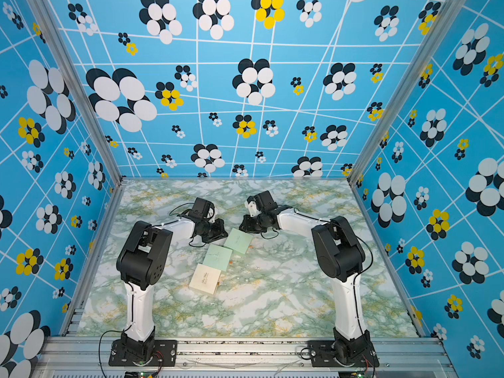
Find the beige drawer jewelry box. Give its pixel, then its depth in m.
(205, 279), 0.867 m
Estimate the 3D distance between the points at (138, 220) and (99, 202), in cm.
22.4
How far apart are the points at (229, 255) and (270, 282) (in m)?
0.178
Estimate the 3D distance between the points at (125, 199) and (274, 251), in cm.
71.3
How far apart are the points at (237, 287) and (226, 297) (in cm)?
5.1
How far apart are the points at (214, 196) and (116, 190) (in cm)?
51.0
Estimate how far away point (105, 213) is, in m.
1.160
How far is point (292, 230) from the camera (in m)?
0.727
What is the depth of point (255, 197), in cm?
87.7
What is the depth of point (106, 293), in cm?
87.6
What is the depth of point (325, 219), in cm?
63.2
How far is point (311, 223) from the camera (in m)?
0.637
